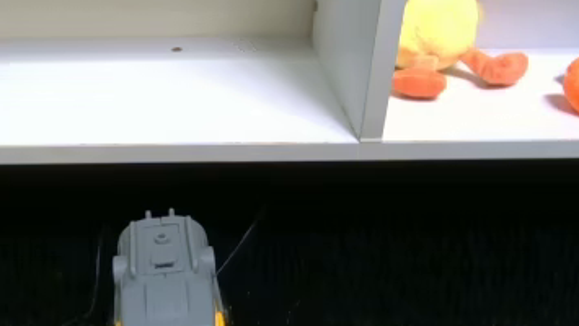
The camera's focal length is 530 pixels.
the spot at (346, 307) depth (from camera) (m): 0.319
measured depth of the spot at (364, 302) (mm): 325
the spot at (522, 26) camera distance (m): 0.459
